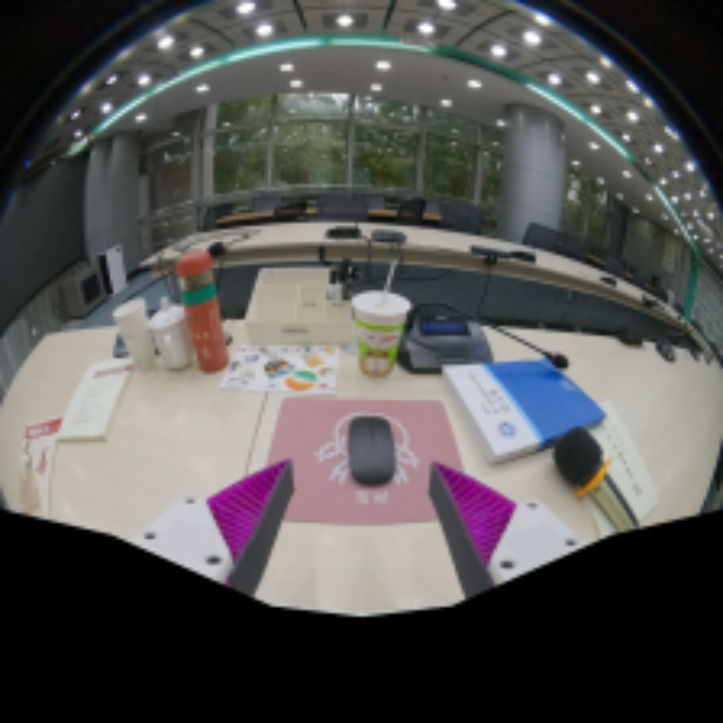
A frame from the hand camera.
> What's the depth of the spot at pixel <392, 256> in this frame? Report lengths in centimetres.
About 152.3 cm
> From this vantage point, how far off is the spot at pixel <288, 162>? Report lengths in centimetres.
About 385.0 cm
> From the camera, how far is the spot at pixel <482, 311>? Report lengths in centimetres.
About 204.1 cm
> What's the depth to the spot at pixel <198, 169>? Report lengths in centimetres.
About 343.8 cm
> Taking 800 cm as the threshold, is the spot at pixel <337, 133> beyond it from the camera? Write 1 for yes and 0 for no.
0
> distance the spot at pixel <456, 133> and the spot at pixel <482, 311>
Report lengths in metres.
About 4.336 m
